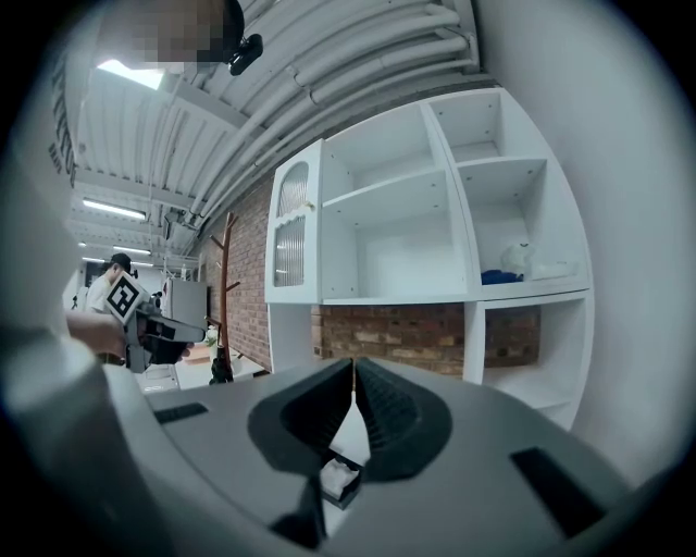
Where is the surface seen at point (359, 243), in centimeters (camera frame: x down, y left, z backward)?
(-15.4, -3.1, -70.1)

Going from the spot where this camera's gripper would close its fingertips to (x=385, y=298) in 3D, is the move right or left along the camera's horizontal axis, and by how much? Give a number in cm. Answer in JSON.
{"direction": "right", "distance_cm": 8.7}

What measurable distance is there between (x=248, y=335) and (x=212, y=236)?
968 mm

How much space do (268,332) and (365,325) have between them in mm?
808

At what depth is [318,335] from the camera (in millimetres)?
880

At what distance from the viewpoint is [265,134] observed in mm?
945

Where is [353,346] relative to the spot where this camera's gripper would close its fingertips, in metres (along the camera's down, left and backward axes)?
(0.277, -0.016, -0.659)

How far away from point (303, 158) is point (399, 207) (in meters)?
0.45

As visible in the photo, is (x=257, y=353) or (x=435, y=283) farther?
(x=257, y=353)

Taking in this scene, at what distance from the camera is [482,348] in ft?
0.90

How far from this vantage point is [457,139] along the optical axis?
1.569 ft

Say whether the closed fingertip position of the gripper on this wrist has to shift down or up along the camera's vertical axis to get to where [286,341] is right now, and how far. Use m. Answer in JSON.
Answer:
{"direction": "down", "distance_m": 0.224}

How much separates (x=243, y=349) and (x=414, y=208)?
174.1 cm

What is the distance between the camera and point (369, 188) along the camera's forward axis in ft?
1.42

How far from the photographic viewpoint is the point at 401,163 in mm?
632

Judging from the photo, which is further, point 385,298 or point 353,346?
point 353,346

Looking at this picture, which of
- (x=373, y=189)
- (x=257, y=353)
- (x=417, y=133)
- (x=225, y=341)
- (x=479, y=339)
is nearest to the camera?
(x=479, y=339)

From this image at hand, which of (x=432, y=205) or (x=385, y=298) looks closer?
(x=385, y=298)

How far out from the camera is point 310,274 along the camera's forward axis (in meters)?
0.49

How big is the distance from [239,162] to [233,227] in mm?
752

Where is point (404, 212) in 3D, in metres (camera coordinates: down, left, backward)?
(-0.241, -0.189, -0.562)

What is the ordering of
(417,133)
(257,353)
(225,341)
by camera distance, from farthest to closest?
(257,353), (225,341), (417,133)

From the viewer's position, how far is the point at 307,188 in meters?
0.54

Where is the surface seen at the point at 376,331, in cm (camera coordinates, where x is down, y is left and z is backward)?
(23.6, -11.0, -71.4)

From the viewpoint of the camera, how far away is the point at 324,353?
0.85 metres

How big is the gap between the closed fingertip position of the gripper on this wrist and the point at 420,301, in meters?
0.29

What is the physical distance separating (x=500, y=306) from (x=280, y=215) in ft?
2.51
